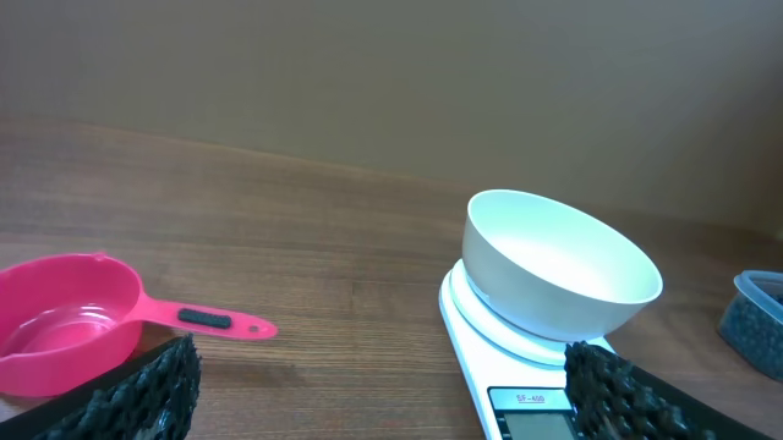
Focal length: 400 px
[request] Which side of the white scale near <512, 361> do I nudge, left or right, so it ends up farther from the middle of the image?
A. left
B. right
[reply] A.
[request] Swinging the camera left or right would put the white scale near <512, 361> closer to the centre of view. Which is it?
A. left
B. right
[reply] B.
